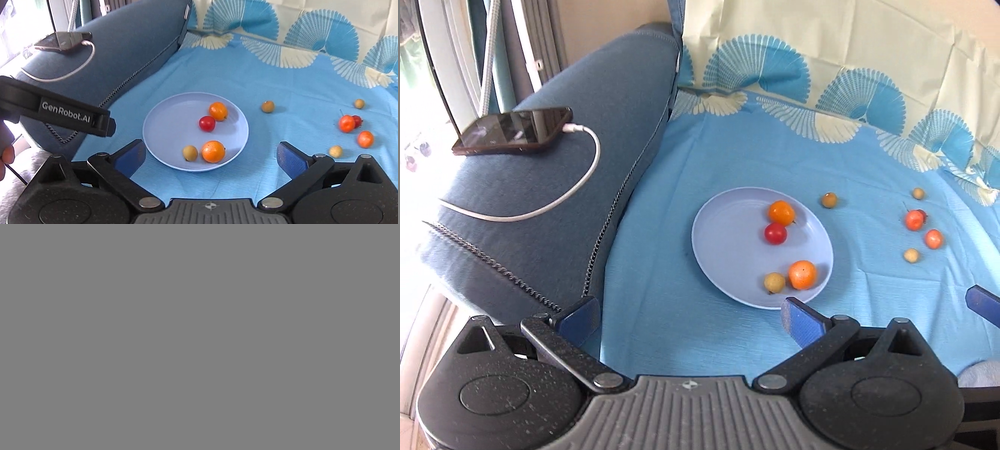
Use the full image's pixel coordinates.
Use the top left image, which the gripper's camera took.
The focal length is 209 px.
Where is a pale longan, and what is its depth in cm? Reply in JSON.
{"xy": [189, 152], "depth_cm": 32.8}
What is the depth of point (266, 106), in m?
0.44
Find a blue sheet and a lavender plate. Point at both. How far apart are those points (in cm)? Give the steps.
Blue sheet: at (283, 88), depth ≈ 50.2 cm
Lavender plate: at (170, 127), depth ≈ 39.0 cm
Offset in the image plane ≈ 27.2 cm
Depth offset = 50.2 - 39.0 = 11.2 cm
Straight-line distance = √(offset in the image plane² + depth offset²) = √(27.2² + 11.2²) = 29.4 cm
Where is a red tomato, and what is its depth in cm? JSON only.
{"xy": [207, 123], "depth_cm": 38.2}
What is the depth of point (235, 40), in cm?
67.1
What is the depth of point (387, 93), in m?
0.45
